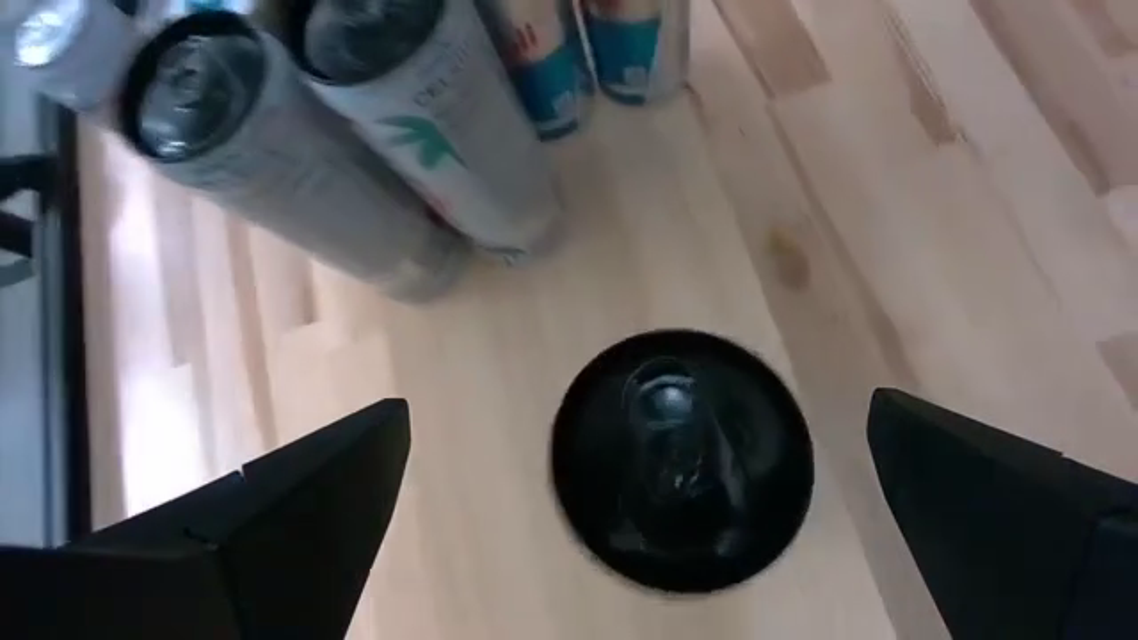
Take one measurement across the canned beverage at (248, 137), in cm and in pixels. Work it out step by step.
Physical size: about 15.1 cm
Opposite edges: (151, 40), (413, 301)
Size in the image = sqrt((413 - 151)^2 + (301 - 40)^2) = 370 px
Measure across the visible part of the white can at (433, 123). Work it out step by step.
Physical size: about 5.3 cm
Opposite edges: (377, 152), (509, 86)
Size in the image = sqrt((509 - 377)^2 + (152 - 86)^2) = 148 px
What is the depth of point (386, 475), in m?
0.10
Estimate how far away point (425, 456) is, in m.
0.29
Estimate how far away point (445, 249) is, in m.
0.29
